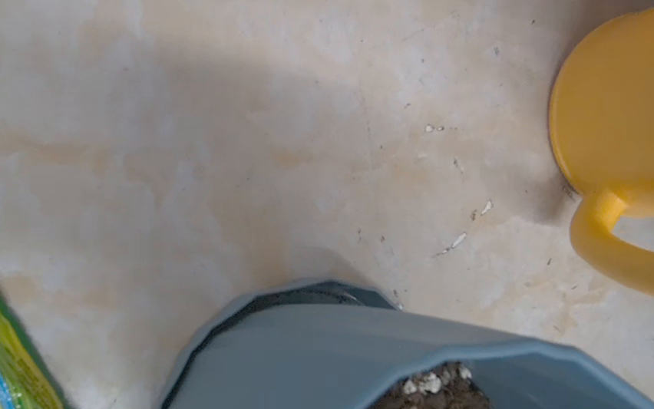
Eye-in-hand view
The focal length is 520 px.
Q1. Is the gap between the camera and point (417, 148) smaller than 200 mm?
A1. No.

Q2. Depth to point (183, 210), please.
A2. 205 mm, roughly.

Q3. Has point (417, 153) got more than 100 mm of space between it and the camera?
A3. Yes.

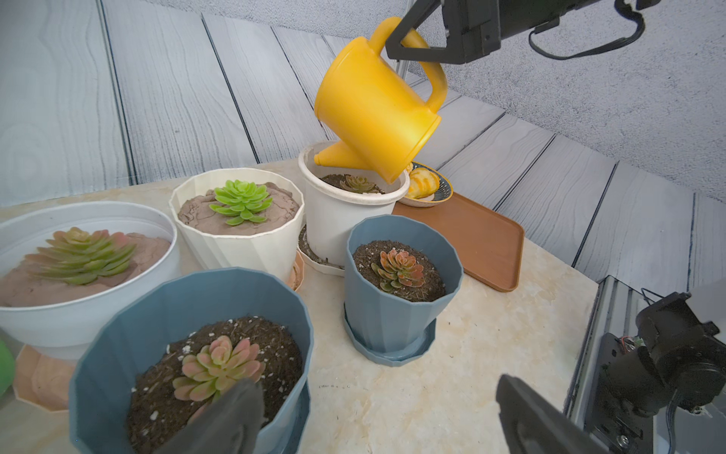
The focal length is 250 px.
Q4. Is the gap between the camera and point (72, 78) smaller than 900 mm?
A4. Yes.

Q5. Depth to point (559, 359), please.
A5. 395 mm, roughly.

Q6. Has point (269, 182) got more than 800 mm of space between it and the camera?
A6. No.

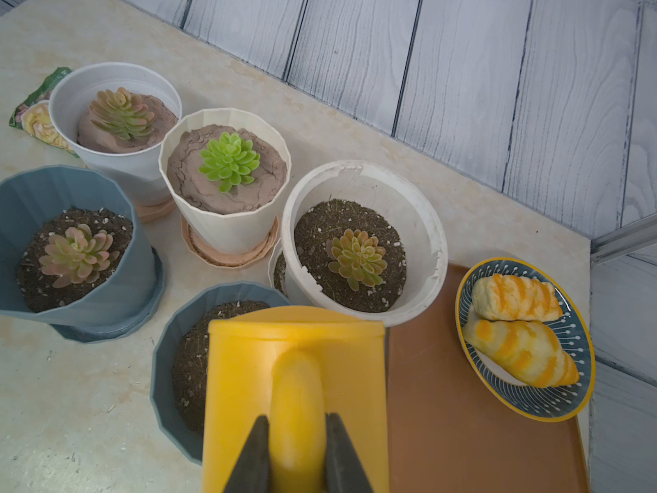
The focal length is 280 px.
Q7. Is the gap between the camera and point (498, 418) smaller than 650 mm?
A7. Yes.

Q8. Depth to point (610, 438), please.
A8. 436 mm, roughly.

Q9. Has point (201, 157) got more than 170 mm of space between it and the camera?
A9. Yes.

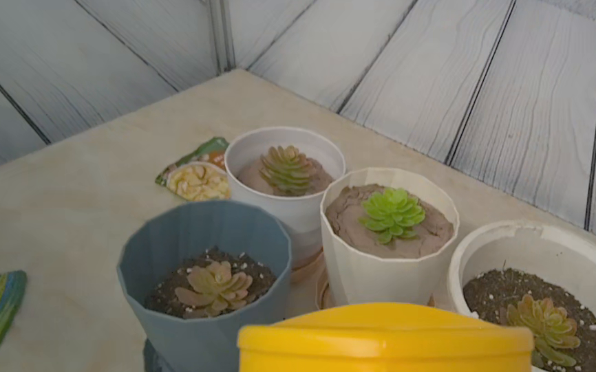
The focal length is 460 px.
Q10. Is the gap between the camera and point (544, 320) smaller than 670 mm?
A10. Yes.

Q11. Depth to point (351, 224), please.
A11. 440 mm, roughly.

Q12. Has point (286, 3) got more than 1400 mm of space between it and the camera?
A12. No.

